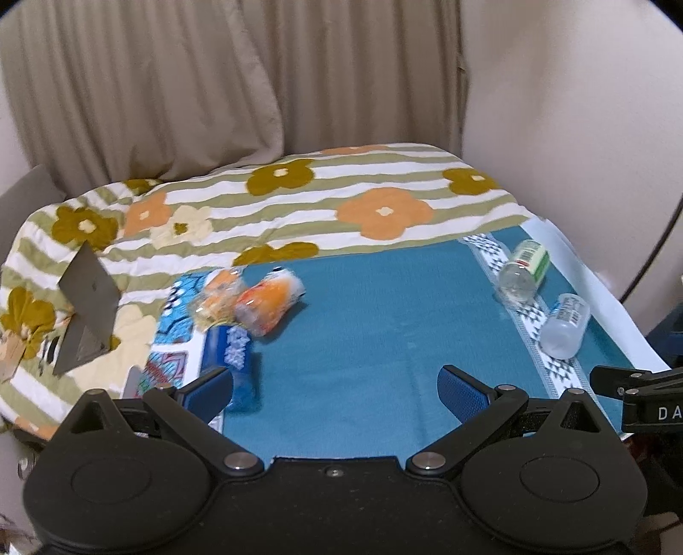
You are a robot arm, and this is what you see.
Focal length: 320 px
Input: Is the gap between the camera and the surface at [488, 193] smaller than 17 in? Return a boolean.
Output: False
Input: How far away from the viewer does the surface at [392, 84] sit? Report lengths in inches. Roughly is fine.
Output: 48 in.
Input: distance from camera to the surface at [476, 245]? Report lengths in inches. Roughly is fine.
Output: 20 in.
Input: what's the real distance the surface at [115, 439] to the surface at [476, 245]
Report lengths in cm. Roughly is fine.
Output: 55 cm.
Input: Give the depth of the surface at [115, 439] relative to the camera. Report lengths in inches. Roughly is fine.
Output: 2 in.
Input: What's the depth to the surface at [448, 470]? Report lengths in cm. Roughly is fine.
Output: 6 cm.
